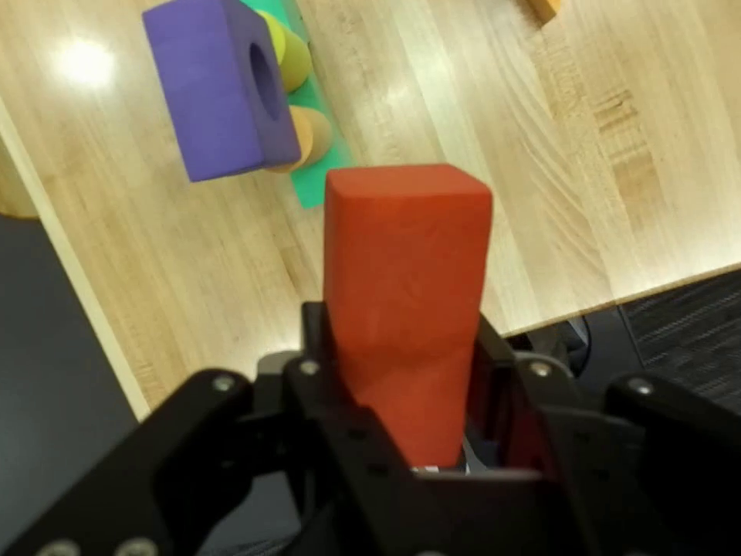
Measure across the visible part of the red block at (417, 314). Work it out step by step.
True span ~ 3.6 cm
Edges: (328, 314), (478, 315)
Apparent span = sqrt((478 - 328)**2 + (315 - 314)**2) = 150 px
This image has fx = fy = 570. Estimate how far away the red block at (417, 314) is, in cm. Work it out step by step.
Depth = focal length * true span / apparent span = 570 * 3.6 / 150 = 13.7 cm
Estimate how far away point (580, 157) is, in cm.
42.1
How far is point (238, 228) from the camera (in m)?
0.496
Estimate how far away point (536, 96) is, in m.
0.418
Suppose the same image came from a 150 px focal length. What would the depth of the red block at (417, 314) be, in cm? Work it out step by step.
Depth = focal length * true span / apparent span = 150 * 3.6 / 150 = 3.6 cm
